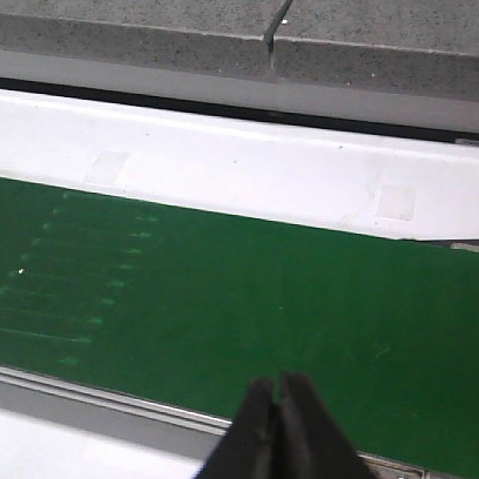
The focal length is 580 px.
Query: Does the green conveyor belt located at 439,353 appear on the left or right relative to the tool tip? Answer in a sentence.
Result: To center on the green conveyor belt located at 439,353, the arm must translate right.
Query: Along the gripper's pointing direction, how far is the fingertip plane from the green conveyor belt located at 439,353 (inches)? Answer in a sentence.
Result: In the gripper's forward direction, the gap from the tips to the green conveyor belt located at 439,353 measures 7 in.
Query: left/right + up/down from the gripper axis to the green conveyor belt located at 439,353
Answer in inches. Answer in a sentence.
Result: The in-plane displacement from the gripper axis to the green conveyor belt located at 439,353 amounts to 3 in right and 4 in down.
